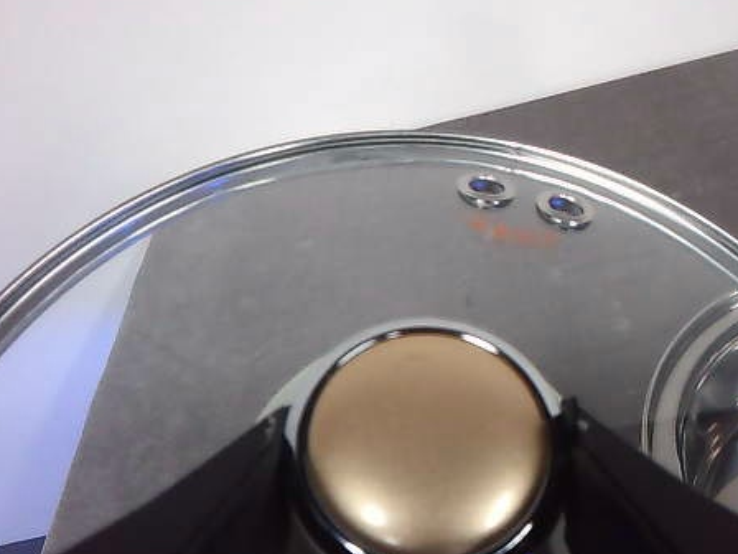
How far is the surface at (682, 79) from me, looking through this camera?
79.5 centimeters

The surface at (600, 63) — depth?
79.1 centimeters

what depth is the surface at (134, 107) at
80.2 centimeters

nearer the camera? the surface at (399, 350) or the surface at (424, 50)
The surface at (399, 350)

